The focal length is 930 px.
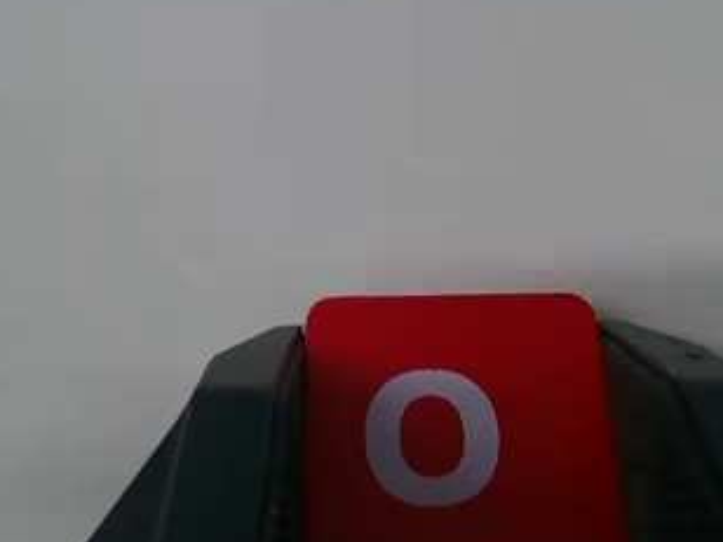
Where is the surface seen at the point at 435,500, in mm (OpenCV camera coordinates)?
(7, 22, 90)

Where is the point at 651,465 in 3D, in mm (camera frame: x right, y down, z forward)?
(25, 17, 81)

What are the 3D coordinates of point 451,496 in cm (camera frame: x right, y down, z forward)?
(0.9, 2.2, 9.0)

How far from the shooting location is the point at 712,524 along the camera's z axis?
0.216ft

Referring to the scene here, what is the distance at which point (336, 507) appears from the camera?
0.09 m

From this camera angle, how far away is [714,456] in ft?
0.22

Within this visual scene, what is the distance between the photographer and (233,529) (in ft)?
0.21

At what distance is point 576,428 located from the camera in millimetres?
92

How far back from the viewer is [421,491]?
0.09 meters

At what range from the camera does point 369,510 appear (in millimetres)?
90

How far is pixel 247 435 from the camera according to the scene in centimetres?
7.0

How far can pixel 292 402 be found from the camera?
0.267 feet
